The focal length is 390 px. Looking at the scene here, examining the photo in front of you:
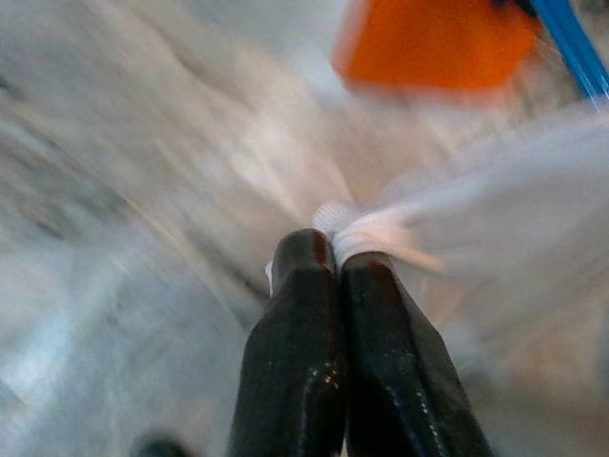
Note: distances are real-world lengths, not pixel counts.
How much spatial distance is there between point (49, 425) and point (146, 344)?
16.7 centimetres

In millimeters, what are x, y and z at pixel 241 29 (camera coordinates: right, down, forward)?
(-162, -473, 912)

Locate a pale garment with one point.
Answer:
[466, 224]

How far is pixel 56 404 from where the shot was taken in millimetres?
579

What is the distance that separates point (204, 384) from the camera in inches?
24.92

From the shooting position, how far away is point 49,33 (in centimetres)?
84.4

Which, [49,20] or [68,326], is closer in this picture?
[68,326]

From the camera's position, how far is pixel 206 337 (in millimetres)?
657

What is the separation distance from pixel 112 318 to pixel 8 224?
0.248 metres

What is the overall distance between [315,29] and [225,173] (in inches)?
18.18

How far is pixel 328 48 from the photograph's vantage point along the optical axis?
0.939m

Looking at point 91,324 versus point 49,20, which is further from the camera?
point 49,20

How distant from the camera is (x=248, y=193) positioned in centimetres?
76.9

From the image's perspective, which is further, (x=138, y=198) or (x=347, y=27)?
(x=347, y=27)

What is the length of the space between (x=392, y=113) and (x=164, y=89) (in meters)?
0.519

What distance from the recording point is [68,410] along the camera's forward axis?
0.579m

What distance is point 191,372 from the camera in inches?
24.99

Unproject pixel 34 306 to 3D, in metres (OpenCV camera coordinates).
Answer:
(-0.444, 0.128, 0.617)
